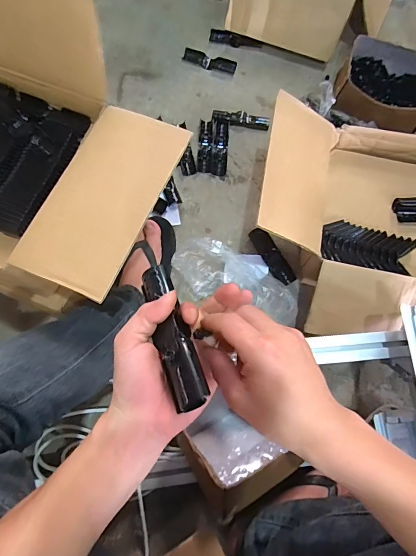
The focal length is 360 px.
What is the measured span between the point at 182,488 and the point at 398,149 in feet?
2.51

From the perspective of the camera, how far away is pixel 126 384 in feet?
0.97

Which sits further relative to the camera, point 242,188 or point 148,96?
point 148,96

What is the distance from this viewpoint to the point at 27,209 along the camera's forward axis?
507mm

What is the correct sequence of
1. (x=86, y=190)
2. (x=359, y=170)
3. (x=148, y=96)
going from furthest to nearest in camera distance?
(x=148, y=96), (x=359, y=170), (x=86, y=190)

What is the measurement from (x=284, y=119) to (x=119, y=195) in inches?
12.81

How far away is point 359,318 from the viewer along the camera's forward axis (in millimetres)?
629

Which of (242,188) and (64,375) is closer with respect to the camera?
(64,375)

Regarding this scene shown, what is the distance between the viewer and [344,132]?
703mm

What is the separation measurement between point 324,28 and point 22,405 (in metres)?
0.95

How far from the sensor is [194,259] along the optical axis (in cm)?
71.0

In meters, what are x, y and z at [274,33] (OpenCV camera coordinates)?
(0.158, -0.581, 0.863)

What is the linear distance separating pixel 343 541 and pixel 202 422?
264mm

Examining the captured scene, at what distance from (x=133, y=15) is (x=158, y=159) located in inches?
26.86

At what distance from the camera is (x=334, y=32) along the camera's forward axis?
0.83 metres

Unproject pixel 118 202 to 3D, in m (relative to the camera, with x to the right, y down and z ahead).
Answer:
(-0.114, -0.096, 0.462)

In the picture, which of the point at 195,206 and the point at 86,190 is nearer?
the point at 86,190

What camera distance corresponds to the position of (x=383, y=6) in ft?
2.89

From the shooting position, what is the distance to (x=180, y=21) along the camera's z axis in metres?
0.91

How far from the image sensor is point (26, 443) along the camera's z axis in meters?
0.40

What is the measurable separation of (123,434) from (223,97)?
80.3cm

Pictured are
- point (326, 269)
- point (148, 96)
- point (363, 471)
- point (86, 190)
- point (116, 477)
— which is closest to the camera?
point (363, 471)

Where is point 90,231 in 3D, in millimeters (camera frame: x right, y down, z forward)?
(-147, -58, 454)
